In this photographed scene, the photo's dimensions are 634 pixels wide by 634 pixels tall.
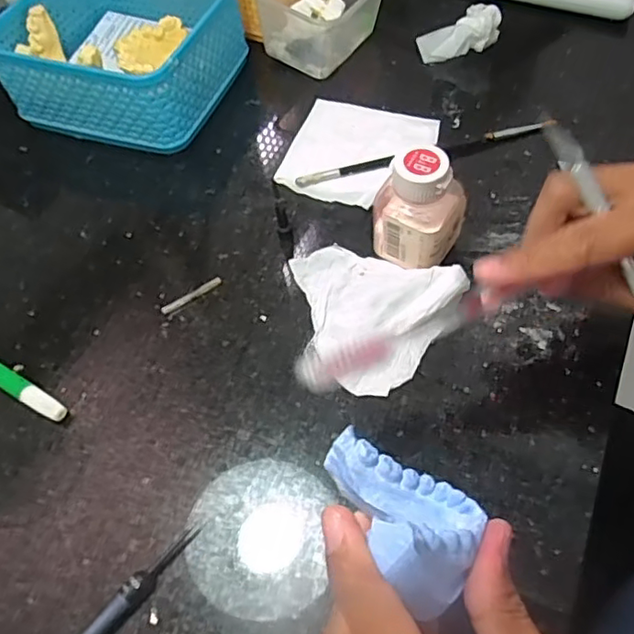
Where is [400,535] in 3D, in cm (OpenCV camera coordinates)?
(2.5, 6.1, 17.5)

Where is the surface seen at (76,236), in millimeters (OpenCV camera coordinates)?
(-143, -52, 380)

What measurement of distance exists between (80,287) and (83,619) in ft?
0.563

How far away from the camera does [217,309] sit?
345 mm

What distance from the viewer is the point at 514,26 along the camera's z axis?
1.664ft

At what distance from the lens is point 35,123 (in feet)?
1.404

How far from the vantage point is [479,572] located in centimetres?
19.9

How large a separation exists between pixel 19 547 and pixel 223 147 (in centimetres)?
25.8

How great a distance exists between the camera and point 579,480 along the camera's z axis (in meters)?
0.273

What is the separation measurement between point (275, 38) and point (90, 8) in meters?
0.145

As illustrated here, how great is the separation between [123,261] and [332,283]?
126 mm

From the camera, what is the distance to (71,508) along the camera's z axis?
296 millimetres

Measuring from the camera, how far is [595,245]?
22.0 cm

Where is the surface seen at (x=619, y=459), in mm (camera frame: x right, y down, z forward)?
(263, 121, 497)

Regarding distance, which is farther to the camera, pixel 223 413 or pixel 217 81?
pixel 217 81

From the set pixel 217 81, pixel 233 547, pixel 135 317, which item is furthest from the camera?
pixel 217 81

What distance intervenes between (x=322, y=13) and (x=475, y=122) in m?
0.163

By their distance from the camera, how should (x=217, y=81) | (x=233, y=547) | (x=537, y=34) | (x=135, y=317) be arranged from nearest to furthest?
(x=233, y=547) < (x=135, y=317) < (x=217, y=81) < (x=537, y=34)

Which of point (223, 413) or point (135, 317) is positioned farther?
point (135, 317)

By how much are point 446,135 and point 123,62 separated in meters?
0.228

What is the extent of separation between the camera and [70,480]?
30.3 cm

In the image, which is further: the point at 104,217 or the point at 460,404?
the point at 104,217

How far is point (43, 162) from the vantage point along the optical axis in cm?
41.4
